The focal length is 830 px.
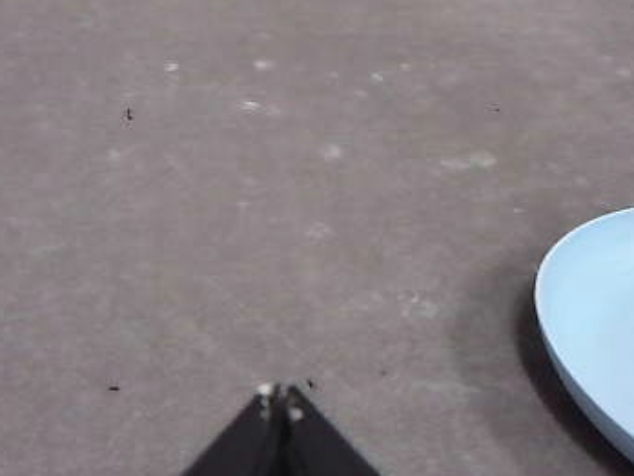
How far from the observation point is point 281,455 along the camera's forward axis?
10.9cm

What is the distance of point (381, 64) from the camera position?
608mm

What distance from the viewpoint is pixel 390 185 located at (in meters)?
0.451

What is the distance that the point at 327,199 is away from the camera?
0.433m

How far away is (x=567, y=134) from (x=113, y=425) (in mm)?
350

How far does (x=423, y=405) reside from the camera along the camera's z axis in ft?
1.000

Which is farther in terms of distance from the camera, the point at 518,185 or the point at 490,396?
the point at 518,185

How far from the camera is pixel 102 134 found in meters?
0.485

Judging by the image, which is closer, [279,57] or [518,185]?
[518,185]

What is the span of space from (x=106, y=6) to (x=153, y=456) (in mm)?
514

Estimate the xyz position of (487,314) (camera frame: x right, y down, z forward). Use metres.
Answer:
(0.072, 0.033, 0.355)

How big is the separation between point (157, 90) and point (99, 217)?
16.9 centimetres

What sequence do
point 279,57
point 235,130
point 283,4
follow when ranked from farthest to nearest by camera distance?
point 283,4, point 279,57, point 235,130

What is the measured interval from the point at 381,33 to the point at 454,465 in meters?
0.453

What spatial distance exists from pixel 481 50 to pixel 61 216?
14.75 inches

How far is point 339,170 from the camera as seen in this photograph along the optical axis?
1.518 feet

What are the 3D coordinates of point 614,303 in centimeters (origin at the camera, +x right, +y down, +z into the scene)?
(12.5, 2.8, 35.5)

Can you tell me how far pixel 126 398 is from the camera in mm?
297

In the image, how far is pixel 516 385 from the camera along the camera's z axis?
1.040 feet

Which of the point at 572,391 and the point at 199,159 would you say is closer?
the point at 572,391

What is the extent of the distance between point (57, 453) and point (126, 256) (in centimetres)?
12.0

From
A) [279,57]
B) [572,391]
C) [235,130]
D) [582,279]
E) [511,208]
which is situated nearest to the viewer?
[572,391]

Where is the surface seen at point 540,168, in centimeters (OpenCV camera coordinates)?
(12.7, -3.9, 47.8)
